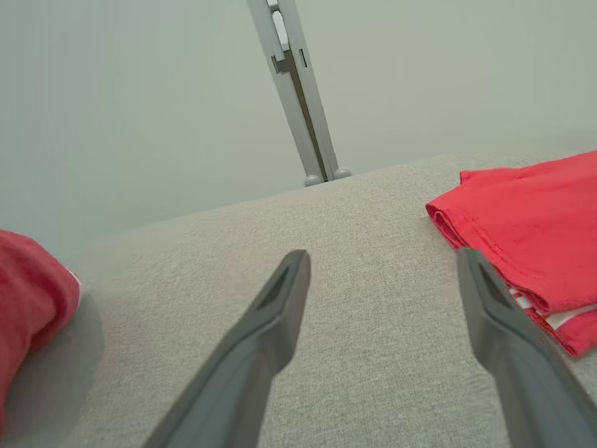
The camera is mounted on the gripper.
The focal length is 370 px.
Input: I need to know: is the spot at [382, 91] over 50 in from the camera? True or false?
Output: false
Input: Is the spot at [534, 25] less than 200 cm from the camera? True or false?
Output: true
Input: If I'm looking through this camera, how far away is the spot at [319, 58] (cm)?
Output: I'd say 76.8 cm.
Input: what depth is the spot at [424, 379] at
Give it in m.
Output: Close to 0.208 m.
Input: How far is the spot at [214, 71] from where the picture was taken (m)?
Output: Somewhere near 0.804 m.
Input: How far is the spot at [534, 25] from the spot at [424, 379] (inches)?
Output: About 30.9 in apart.
